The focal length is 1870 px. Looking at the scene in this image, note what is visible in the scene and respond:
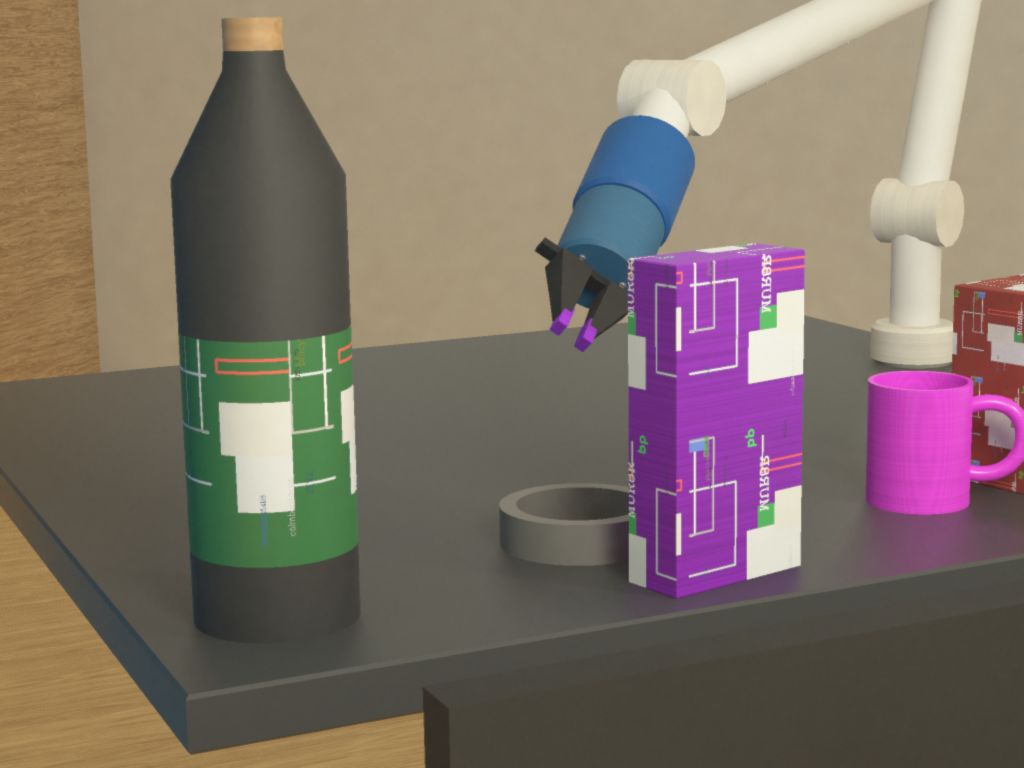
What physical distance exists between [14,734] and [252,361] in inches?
82.61

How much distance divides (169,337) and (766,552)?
4.416 metres

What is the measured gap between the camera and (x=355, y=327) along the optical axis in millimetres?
5108

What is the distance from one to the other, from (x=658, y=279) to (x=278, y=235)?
0.205 meters

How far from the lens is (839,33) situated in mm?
1514

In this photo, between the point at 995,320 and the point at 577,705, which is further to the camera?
the point at 995,320

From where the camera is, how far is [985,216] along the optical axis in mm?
4496

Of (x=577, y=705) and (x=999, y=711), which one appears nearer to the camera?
(x=577, y=705)

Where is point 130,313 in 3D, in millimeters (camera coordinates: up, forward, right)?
(202, 5334, -1091)

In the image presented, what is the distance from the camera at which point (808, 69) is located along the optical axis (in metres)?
4.569

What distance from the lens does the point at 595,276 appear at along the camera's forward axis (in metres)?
1.273

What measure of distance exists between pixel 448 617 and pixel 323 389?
143 mm

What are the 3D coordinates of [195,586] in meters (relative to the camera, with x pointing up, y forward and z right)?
(-0.105, 0.965, -0.164)

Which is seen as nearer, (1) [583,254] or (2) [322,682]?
(2) [322,682]

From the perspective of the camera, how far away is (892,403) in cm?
115.8

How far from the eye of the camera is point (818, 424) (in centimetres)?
141.6

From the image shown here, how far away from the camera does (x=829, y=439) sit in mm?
1367

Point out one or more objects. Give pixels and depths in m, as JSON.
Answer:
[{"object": "mug", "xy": [929, 441], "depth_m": 1.154}]
